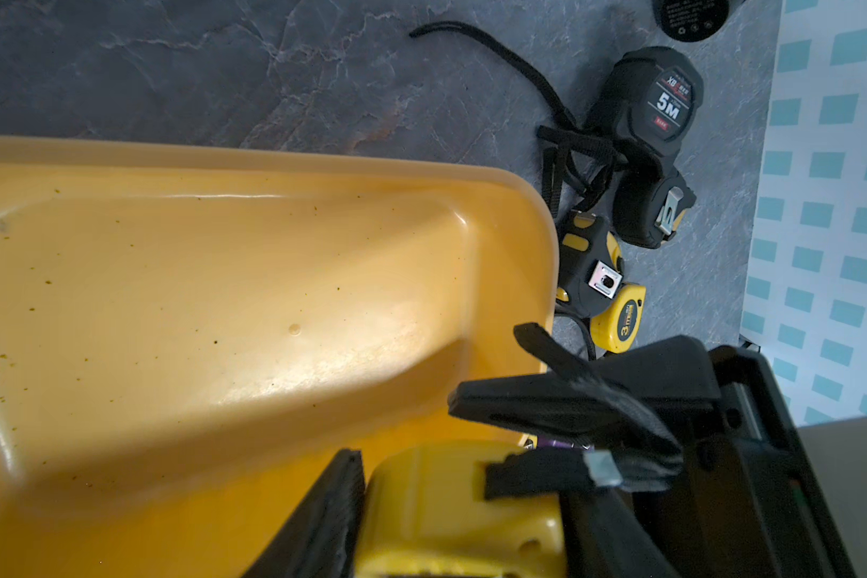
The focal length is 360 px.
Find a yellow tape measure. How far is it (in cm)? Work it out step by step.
Pixel: (436, 504)
Opposite edges: (364, 517), (560, 519)
Apparent size = sqrt((560 - 364)**2 + (519 - 517)**2) = 196 px
Real size ~ 4.1 cm
Depth = focal length * real size / apparent size = 360 * 4.1 / 196 = 7.5 cm
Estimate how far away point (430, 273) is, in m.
0.22
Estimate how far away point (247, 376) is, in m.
0.18
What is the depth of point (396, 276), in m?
0.21
